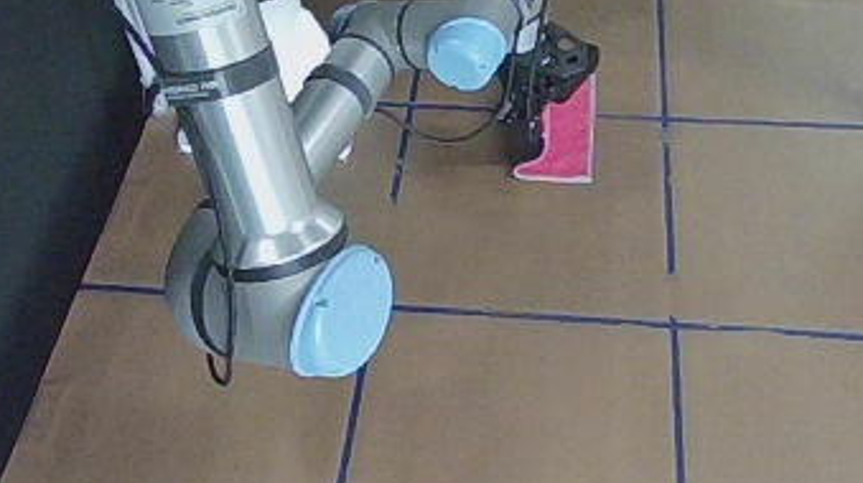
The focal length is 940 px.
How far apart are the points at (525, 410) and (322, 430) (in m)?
0.250
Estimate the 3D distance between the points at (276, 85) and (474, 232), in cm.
62.5
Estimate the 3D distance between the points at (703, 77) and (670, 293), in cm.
45.3
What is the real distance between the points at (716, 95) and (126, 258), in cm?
93.0
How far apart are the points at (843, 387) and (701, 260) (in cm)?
25.8
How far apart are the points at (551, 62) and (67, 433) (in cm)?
74.0
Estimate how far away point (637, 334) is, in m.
1.228
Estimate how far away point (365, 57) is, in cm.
103.3
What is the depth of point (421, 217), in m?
1.345
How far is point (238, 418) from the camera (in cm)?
115.3
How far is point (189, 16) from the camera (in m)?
0.664
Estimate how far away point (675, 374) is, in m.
1.191
